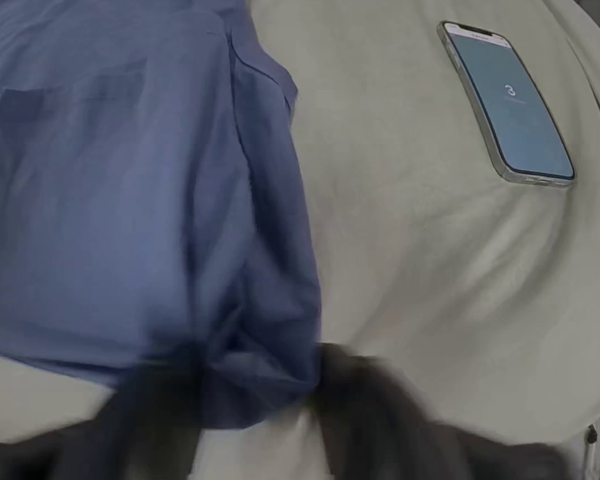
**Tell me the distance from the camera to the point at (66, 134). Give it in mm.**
137

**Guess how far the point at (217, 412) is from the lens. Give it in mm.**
106

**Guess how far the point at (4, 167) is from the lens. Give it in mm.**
125

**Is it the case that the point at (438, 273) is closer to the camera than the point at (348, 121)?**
Yes.

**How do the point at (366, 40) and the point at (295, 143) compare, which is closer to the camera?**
point at (295, 143)

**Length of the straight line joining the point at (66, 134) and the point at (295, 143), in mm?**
130

